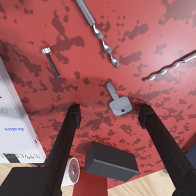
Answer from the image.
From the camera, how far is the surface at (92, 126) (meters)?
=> 0.138 meters or so.
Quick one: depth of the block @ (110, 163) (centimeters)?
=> It's roughly 13.7 centimeters from the lens.
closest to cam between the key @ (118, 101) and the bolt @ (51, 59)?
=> It looks like the bolt is nearer.
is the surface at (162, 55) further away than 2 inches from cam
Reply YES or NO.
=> YES
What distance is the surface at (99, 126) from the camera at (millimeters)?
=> Around 138 millimeters.
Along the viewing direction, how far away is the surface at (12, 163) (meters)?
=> Its depth is about 0.185 meters.
